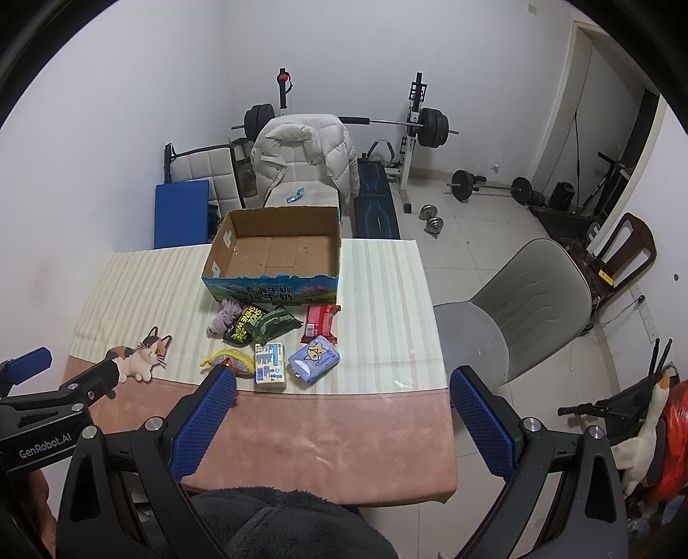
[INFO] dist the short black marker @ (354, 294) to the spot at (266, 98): no short black marker in view
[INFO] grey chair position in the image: (515, 313)
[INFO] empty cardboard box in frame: 1
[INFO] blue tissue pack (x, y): (314, 357)
